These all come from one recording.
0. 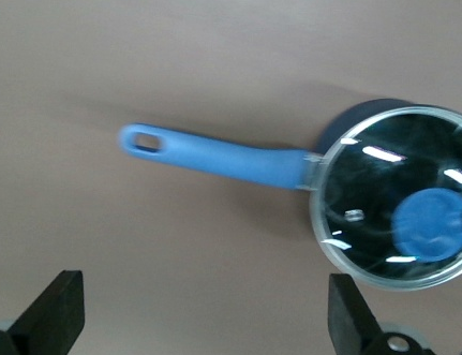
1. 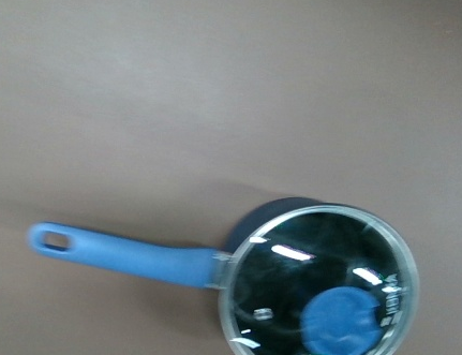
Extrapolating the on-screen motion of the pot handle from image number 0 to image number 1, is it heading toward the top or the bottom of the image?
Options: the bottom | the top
the bottom
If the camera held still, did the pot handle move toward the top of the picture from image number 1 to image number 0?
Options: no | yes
yes
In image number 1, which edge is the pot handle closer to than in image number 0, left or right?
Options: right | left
left
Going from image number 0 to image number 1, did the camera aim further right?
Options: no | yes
yes
